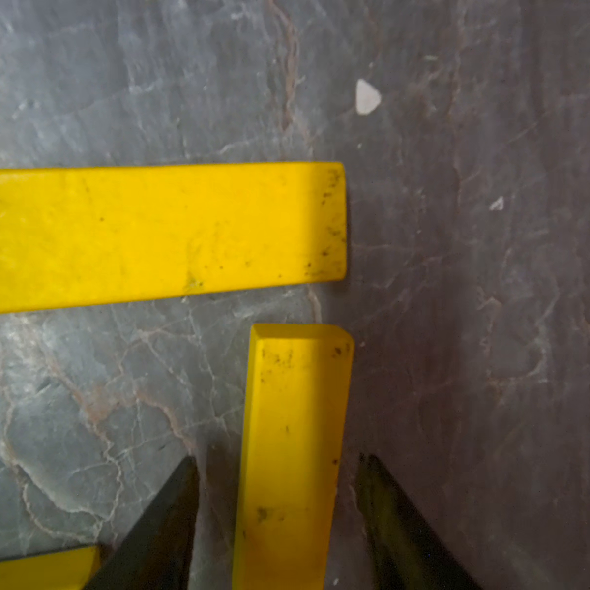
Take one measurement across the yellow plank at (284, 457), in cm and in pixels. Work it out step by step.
Real size ≈ 2.7 cm
Opposite edges: (242, 454), (340, 462)
Size in pixels = √((340 − 242)² + (462 − 454)²) = 98 px
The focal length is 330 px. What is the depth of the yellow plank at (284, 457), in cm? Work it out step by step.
Distance from the camera = focal length × real size / size in pixels = 330 × 2.7 / 98 = 9.1 cm
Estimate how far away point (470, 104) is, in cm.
11.2
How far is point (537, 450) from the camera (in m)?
0.15
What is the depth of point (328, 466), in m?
0.09
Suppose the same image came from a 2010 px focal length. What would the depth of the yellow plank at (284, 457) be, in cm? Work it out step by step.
Distance from the camera = focal length × real size / size in pixels = 2010 × 2.7 / 98 = 55.4 cm
